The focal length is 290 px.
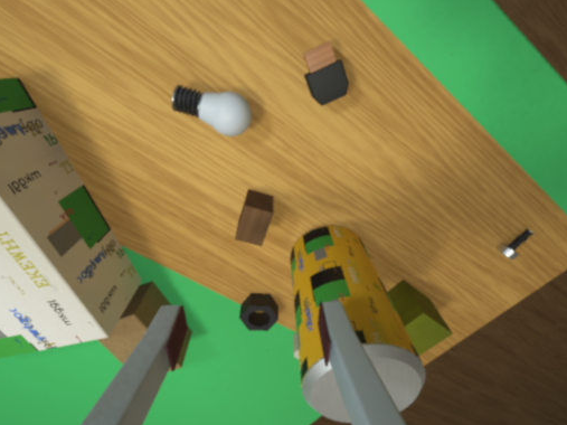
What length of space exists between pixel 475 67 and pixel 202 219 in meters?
0.225

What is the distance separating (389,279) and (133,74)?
266 millimetres

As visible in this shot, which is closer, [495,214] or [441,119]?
[441,119]

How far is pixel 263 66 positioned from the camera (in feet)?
0.610

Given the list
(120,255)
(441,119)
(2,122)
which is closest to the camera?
(2,122)

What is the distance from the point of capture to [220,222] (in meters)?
0.239

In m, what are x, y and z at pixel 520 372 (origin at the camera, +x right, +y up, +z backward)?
(1.260, -0.853, -1.527)

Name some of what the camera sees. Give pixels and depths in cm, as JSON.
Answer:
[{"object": "plug", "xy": [324, 74], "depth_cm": 17.3}, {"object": "bolt", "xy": [513, 244], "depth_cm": 24.9}, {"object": "nut", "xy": [258, 317], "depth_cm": 28.4}, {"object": "bulb", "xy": [214, 109], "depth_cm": 17.4}, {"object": "block", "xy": [255, 217], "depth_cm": 20.4}, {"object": "can", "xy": [369, 310], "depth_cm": 15.8}]

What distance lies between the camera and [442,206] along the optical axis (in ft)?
0.785

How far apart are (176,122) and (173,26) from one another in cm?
5.7

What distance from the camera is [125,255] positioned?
24.9 centimetres

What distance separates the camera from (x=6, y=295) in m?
0.187

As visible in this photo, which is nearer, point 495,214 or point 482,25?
point 482,25

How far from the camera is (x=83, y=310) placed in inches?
7.70

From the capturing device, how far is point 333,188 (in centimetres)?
22.8

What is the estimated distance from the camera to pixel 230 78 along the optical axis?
189 mm

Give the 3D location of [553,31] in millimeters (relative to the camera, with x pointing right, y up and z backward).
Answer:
(741, 497, -790)

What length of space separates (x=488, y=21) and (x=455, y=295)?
234mm
